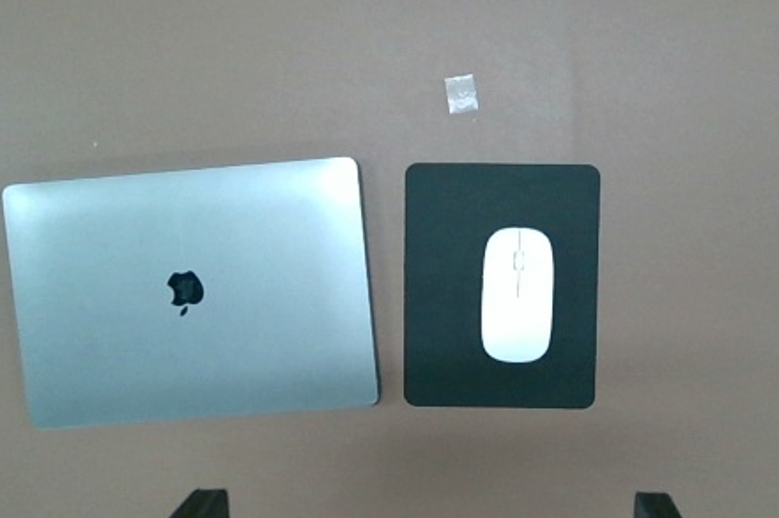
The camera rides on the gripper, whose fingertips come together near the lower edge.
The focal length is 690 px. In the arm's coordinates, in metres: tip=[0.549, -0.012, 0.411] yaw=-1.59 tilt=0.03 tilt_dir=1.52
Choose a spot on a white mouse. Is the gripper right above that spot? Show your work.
White mouse: at (519, 251)
Going straight down, the gripper lands at: (481, 280)
Offset right in the picture ≈ 0.033 m
Offset up in the picture ≈ 0.024 m
Picture right, in the arm's axes = (cos(yaw), sin(yaw)) = (cos(-1.59), sin(-1.59)) = (-0.019, -1.000)
Picture up, in the arm's axes = (-sin(yaw), cos(yaw)) = (1.000, -0.019)
Move = offset right · picture right + offset up · picture up = 0.033 · (-0.019, -1.000) + 0.024 · (1.000, -0.019) = (0.023, -0.033) m
Target = tip + move = (0.549, -0.012) + (0.023, -0.033) = (0.572, -0.045) m
Distance to move = √(0.023² + (-0.033)²) = 0.040 m
Lined up (within 0.02 m)? 0.040 ≥ 0.02, so no
